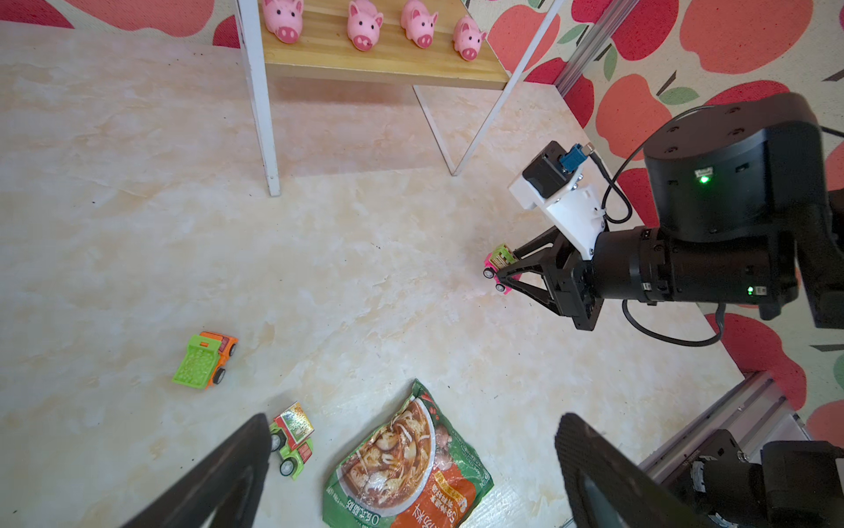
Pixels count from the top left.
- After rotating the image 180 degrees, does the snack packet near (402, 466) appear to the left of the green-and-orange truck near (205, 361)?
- yes
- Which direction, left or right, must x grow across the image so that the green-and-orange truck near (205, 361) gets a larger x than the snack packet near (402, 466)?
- left
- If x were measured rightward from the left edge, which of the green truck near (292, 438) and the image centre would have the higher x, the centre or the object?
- the centre
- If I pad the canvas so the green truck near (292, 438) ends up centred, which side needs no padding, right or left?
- right
